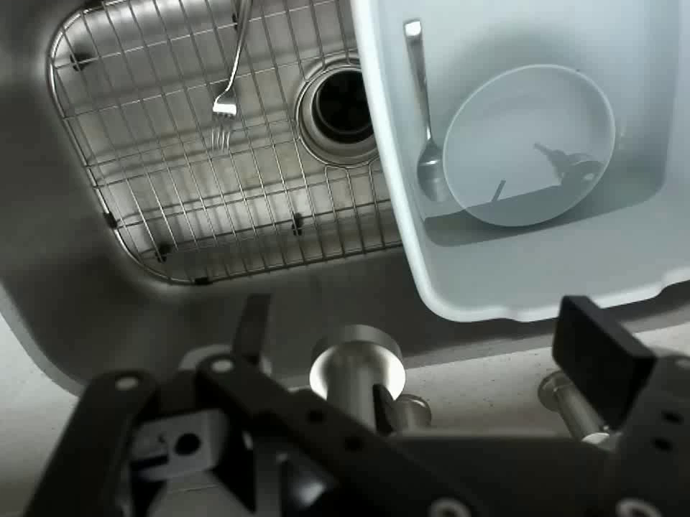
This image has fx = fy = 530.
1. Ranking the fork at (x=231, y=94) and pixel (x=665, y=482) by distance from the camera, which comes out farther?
fork at (x=231, y=94)
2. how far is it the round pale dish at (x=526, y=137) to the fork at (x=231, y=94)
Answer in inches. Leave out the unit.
13.2
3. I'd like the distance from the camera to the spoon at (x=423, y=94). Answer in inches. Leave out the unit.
23.2
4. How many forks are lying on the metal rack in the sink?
There is one fork on the rack.
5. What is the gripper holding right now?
The gripper isn't holding anything.
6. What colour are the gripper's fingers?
Black
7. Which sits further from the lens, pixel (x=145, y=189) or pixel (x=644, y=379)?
pixel (x=145, y=189)
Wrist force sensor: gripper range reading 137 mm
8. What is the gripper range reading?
137 mm
